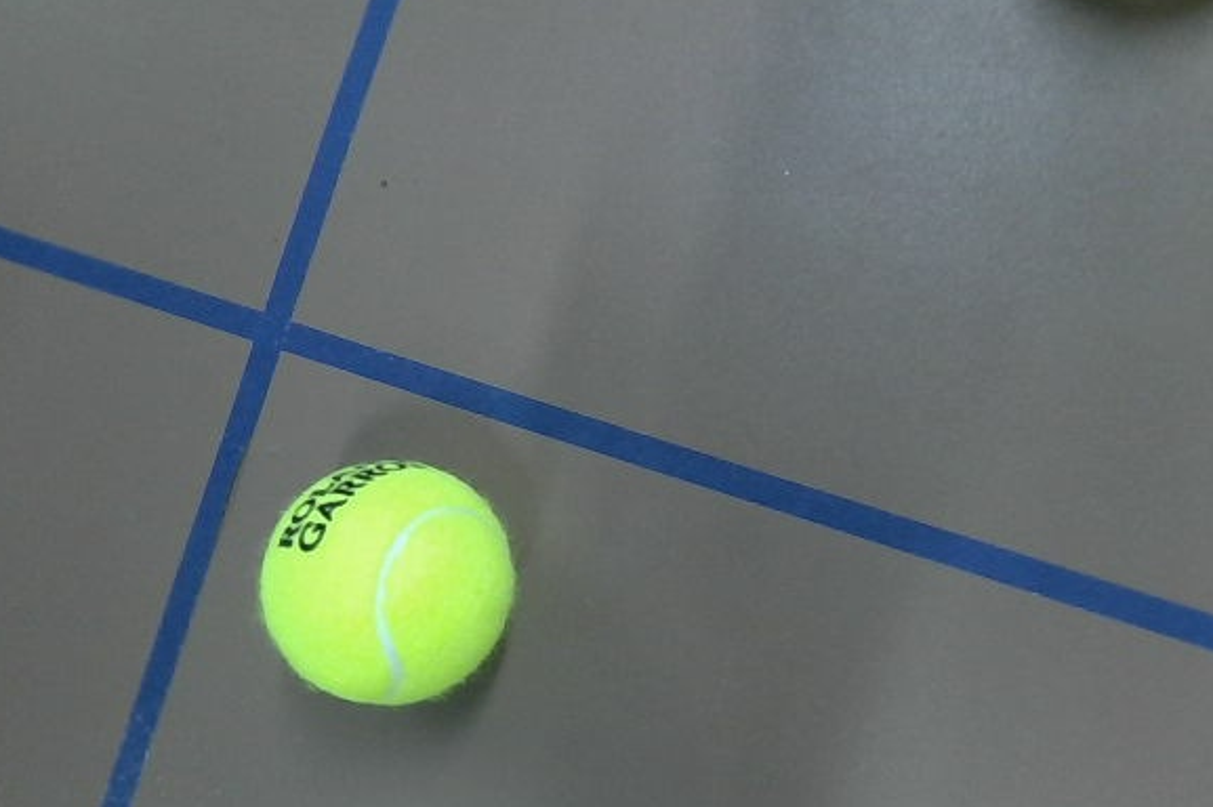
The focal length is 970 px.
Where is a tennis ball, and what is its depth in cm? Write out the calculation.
Pixel: (385, 564)
Edge pixels: (261, 583), (514, 583)
Apparent span = 514 - 261 = 253 px
True span ≈ 6.7 cm
Distance from the camera = focal length × true span / apparent span = 970 × 6.7 / 253 = 25.7 cm
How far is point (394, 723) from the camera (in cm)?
31.4
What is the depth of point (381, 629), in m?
0.249
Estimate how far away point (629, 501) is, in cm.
30.7
